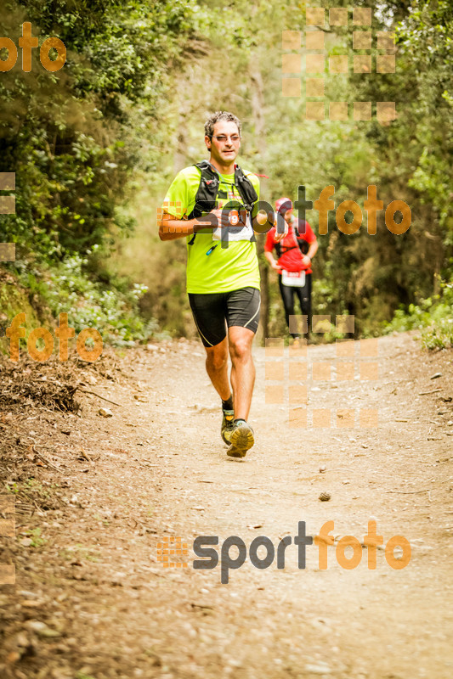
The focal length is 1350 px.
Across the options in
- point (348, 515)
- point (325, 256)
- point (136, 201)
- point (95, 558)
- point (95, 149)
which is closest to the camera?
point (95, 558)

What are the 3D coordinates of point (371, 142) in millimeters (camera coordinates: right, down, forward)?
(3796, -5161, 35219)

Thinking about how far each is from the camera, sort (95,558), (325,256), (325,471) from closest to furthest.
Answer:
1. (95,558)
2. (325,471)
3. (325,256)

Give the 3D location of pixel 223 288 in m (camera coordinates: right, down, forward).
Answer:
(-0.02, -0.39, 10.34)

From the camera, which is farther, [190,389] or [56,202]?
[56,202]

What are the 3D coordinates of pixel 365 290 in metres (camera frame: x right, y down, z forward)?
(3.89, -1.37, 37.84)

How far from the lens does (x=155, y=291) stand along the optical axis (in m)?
44.6

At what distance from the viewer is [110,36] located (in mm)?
18031

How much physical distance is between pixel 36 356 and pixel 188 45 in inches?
538

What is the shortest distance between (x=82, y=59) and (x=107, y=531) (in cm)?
1208

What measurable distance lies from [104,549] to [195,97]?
3012cm

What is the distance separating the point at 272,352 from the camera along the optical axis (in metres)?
23.8

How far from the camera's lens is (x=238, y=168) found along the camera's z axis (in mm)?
10609

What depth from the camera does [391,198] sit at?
35.5 metres

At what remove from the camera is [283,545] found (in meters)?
6.96

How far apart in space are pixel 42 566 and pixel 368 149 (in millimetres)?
33599

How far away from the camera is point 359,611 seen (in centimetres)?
552

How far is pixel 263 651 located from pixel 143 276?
38.8 m

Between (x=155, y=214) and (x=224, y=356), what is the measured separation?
32558 millimetres

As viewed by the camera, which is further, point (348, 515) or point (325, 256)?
point (325, 256)

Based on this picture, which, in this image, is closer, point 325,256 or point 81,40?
point 81,40

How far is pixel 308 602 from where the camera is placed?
18.7ft

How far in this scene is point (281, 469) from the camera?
10.1 meters
